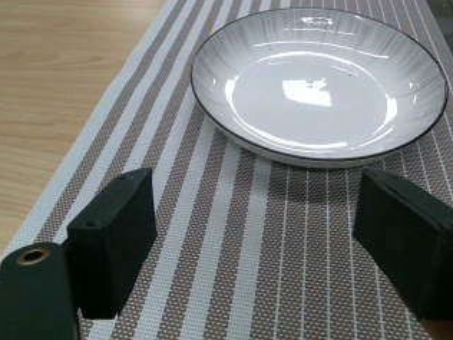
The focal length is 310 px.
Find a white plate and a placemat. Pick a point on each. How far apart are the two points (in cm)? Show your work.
White plate: pixel (320, 88), depth ≈ 25.5 cm
Placemat: pixel (258, 273), depth ≈ 17.0 cm
Difference in the image plane ≈ 13.6 cm
Depth difference = 25.5 − 17.0 = 8.5 cm
Distance = √(difference in the image plane² + depth difference²) = √(13.6² + 8.5²) = 16.0 cm
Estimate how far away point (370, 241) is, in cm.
8.9
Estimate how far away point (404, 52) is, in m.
0.25
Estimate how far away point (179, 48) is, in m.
0.31
